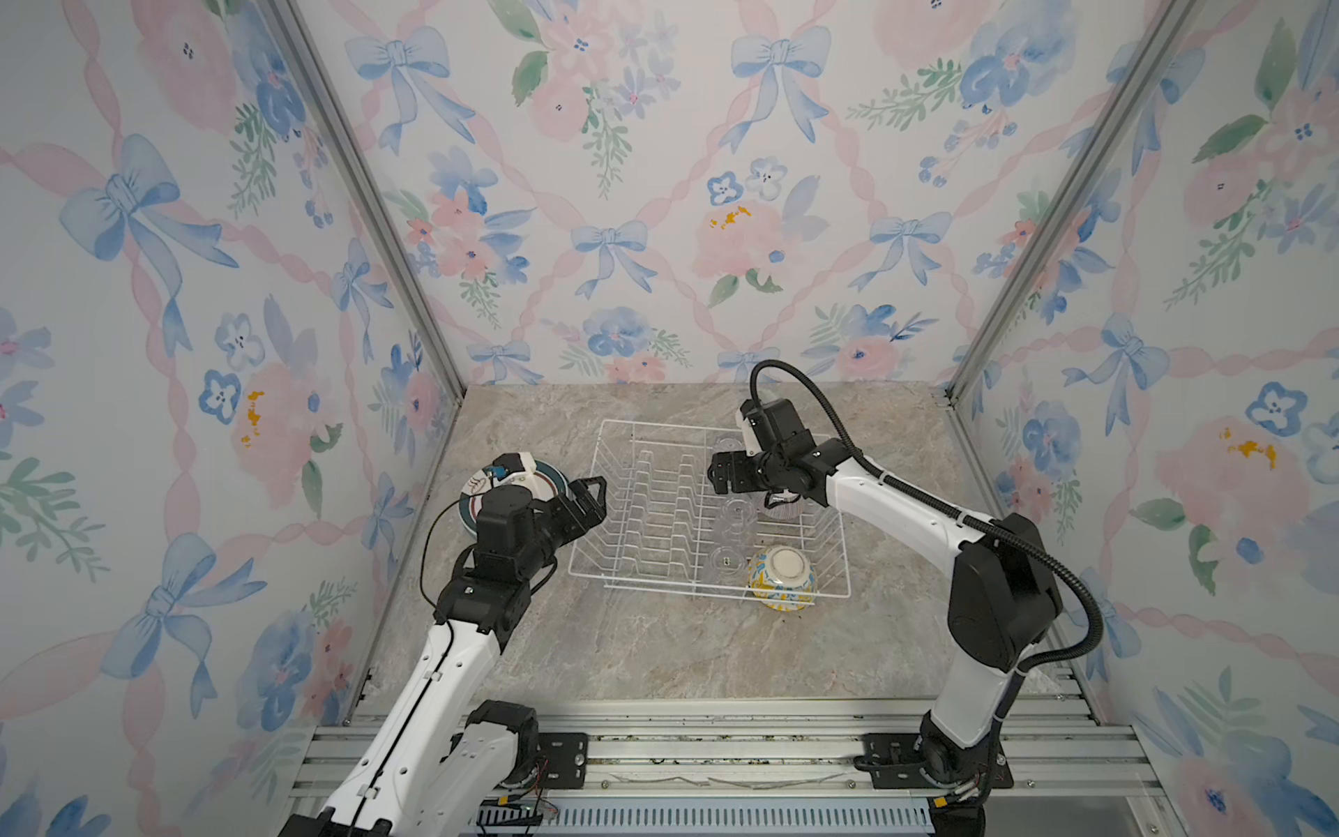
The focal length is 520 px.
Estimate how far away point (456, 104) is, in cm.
80.2
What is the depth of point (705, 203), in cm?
92.6
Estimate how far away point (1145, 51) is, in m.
0.725
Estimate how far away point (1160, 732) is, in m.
0.739
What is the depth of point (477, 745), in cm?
60.6
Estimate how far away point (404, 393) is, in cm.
104.5
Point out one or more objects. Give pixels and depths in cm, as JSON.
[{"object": "aluminium base rail", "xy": [652, 767], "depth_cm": 76.2}, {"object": "clear faceted glass front", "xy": [727, 563], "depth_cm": 83.7}, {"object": "blue yellow patterned bowl", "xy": [784, 578], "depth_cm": 85.9}]
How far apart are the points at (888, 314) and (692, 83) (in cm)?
59.1
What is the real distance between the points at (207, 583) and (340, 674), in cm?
34.0
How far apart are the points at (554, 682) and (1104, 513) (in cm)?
91.7
